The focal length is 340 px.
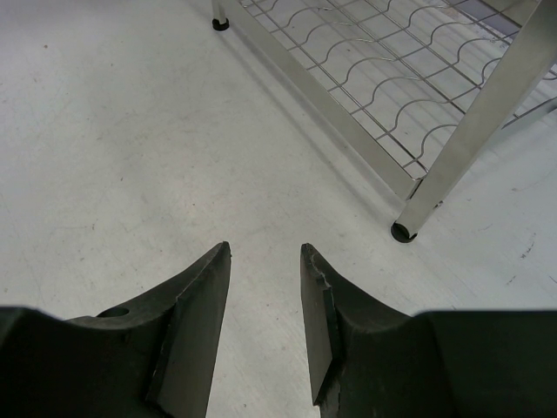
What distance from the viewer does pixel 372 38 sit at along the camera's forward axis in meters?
0.462

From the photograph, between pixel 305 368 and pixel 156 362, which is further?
pixel 305 368

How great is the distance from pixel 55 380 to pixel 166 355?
29 millimetres

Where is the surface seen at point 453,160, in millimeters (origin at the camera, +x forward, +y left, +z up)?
(228, -118, 36)

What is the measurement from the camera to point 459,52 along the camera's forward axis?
0.447 meters

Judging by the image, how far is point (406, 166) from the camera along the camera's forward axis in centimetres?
35.6

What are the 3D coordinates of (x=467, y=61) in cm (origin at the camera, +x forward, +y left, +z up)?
(43.9, -24.6, 19.9)

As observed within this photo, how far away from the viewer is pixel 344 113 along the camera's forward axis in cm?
29.9

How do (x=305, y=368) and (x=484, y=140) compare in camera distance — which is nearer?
(x=484, y=140)

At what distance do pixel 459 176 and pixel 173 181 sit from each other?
26.3cm

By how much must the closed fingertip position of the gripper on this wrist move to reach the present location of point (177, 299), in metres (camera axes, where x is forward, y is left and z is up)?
(-0.064, 0.019, -0.005)

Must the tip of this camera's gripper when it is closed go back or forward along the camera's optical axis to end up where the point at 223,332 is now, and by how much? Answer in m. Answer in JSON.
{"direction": "forward", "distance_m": 0.132}

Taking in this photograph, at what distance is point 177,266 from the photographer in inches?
12.17

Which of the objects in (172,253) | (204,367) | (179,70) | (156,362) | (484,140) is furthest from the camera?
(179,70)

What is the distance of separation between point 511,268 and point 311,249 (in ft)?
0.859

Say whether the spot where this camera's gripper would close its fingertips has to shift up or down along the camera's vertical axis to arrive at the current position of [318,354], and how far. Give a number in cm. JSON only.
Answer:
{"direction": "down", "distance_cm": 1.8}

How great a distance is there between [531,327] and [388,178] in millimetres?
270

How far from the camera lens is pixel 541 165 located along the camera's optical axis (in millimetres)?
362

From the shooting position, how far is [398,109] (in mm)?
398

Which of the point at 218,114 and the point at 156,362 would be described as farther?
the point at 218,114

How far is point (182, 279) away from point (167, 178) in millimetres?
275

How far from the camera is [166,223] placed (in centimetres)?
33.0

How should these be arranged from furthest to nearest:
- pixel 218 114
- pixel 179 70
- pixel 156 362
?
1. pixel 179 70
2. pixel 218 114
3. pixel 156 362

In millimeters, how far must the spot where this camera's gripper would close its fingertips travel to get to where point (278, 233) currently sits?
175

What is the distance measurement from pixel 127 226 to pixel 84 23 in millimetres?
357

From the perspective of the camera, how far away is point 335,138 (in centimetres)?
38.1

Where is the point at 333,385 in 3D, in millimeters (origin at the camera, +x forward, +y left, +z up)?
(69, -11, -35)
